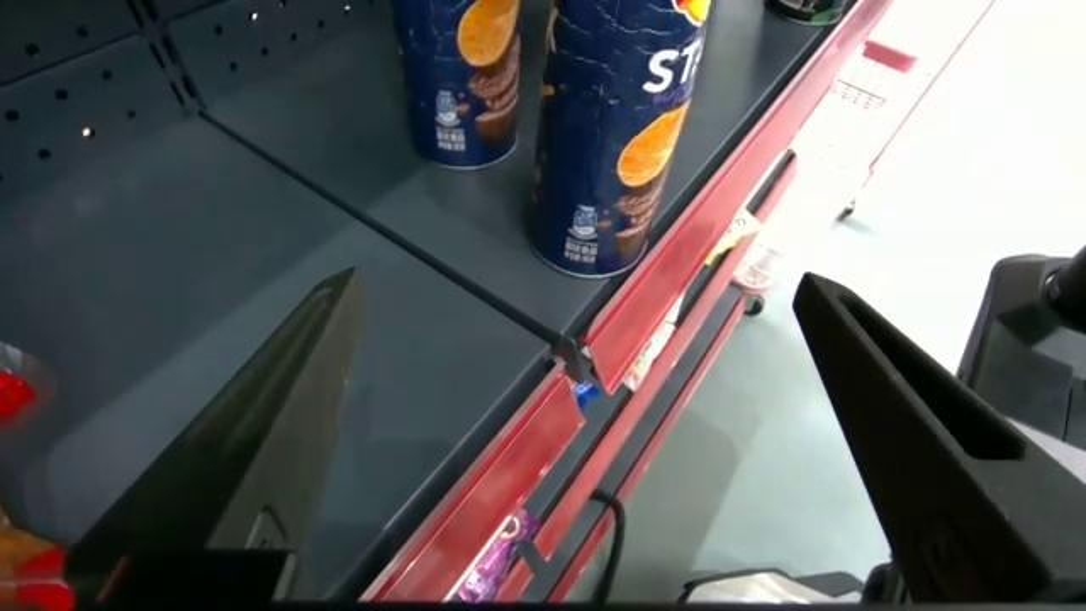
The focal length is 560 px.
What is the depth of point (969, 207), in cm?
167.2
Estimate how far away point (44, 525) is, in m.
0.21
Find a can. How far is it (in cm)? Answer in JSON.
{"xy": [623, 43], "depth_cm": 21.0}
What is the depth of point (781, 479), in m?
1.22
